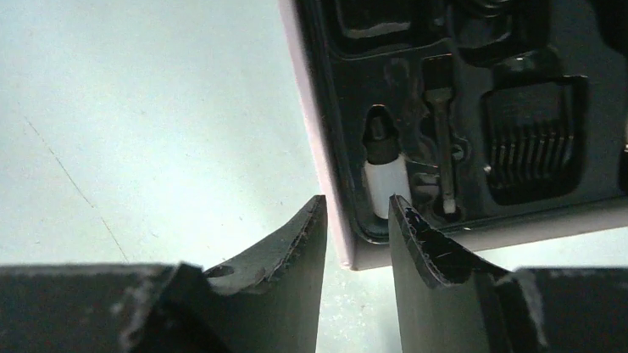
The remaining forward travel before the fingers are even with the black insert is 6 centimeters.
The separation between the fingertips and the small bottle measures 4 centimeters.
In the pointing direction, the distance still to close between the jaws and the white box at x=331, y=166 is 3 centimeters.
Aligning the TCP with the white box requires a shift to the left.
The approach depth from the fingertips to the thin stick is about 4 centimeters.
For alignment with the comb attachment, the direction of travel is right.
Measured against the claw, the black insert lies right.
